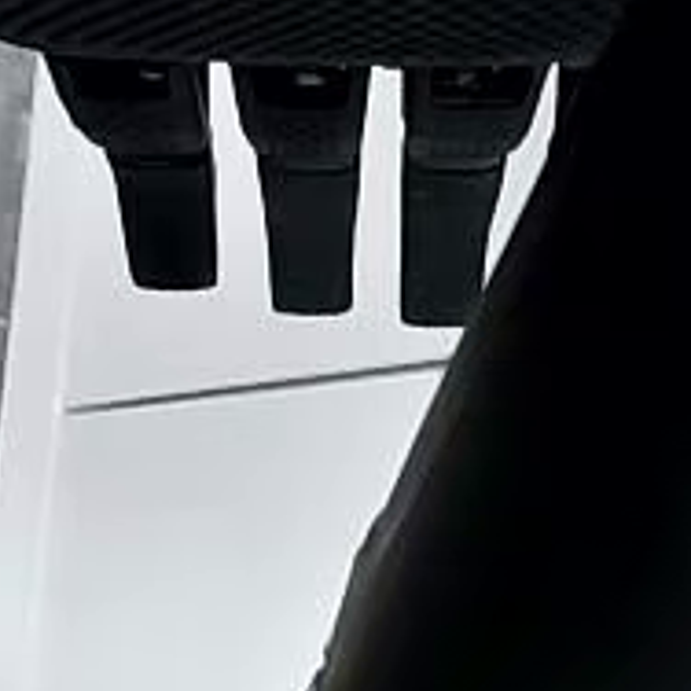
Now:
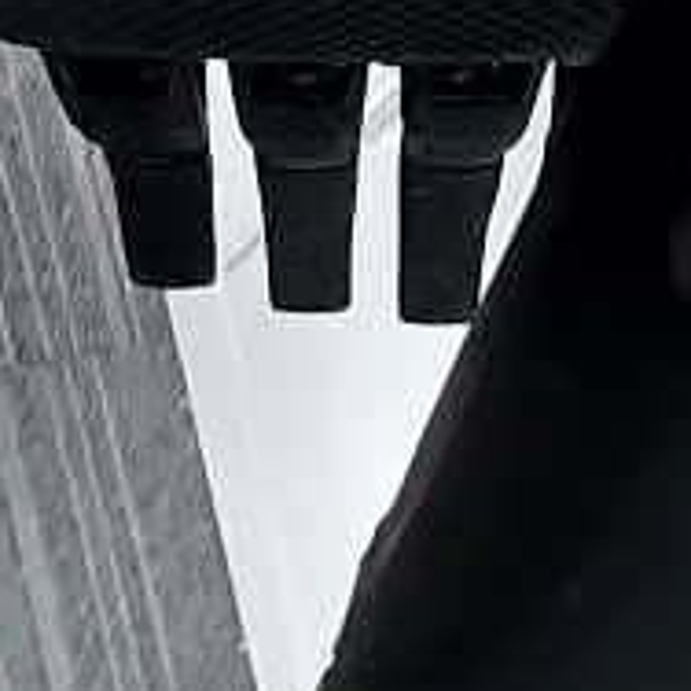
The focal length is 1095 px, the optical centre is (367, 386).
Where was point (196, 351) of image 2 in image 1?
[13, 453]
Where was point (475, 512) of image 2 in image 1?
on the gripper
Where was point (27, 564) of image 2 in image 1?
out of view
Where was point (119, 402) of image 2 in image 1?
out of view
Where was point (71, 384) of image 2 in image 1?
out of view
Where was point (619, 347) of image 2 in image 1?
on the gripper
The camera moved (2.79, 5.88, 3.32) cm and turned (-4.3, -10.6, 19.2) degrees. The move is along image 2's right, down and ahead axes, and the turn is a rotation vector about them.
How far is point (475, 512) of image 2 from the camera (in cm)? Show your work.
In image 1: it moves with the camera, so can't triangulate
Estimated depth ≈ 6.2 cm
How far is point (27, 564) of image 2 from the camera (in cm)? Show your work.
In image 1: out of view, so can't triangulate
Estimated depth ≈ 60.5 cm
